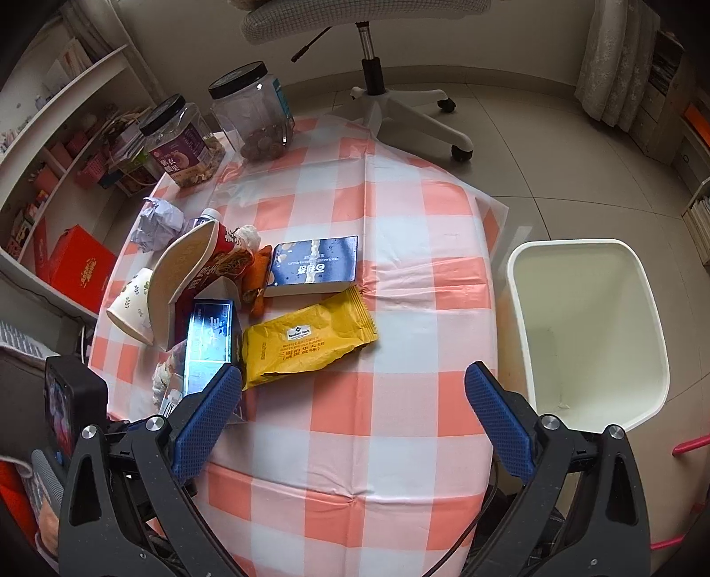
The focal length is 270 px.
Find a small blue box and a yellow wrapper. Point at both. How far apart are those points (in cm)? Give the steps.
Small blue box: pixel (321, 265), depth: about 26.0 cm
Yellow wrapper: pixel (301, 341), depth: about 24.0 cm
Gap across the image: about 7.1 cm
Depth gap = 26.0 - 24.0 = 2.0 cm
Straight-line distance = sqrt(gap across the image^2 + depth gap^2) = sqrt(7.1^2 + 2.0^2) = 7.4 cm
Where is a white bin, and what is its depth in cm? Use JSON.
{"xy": [580, 335], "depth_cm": 33.7}
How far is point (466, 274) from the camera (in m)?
0.250
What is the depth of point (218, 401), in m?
0.088
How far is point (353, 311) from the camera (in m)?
0.250
